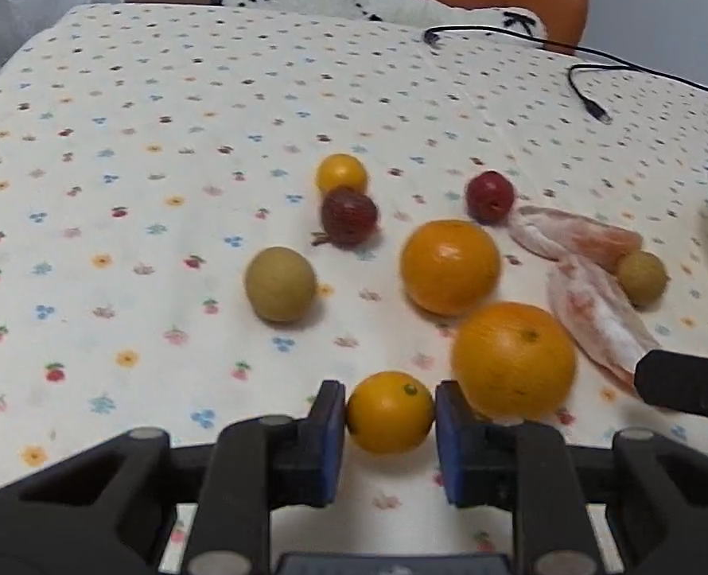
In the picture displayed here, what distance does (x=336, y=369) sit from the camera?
0.20m

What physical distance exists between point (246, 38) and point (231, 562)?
42.0cm

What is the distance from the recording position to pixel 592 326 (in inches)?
8.69

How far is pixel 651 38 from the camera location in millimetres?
1326

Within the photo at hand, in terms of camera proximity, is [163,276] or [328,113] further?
[328,113]

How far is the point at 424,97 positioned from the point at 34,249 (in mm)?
273

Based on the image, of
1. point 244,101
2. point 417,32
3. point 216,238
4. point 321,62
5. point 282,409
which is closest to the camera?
point 282,409

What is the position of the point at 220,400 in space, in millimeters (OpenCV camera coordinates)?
(-43, 37, 186)

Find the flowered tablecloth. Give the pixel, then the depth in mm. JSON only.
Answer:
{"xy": [80, 169], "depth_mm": 259}

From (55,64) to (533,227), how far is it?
0.32 metres

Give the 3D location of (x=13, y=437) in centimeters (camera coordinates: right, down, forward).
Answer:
(-10.6, 4.7, 15.7)

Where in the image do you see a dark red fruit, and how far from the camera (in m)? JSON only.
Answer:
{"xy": [350, 215], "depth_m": 0.242}

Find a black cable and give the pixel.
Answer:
(594, 106)

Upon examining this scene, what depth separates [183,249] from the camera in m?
0.23

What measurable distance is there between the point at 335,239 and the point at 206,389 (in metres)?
0.09

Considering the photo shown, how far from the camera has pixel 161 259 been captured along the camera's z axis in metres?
0.23

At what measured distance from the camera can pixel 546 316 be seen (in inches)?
7.47

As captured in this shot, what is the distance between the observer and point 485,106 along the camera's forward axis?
395 mm

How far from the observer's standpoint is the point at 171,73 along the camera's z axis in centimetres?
35.0

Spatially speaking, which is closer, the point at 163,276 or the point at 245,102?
the point at 163,276

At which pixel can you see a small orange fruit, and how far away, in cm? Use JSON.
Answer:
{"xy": [390, 413], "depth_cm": 14.2}
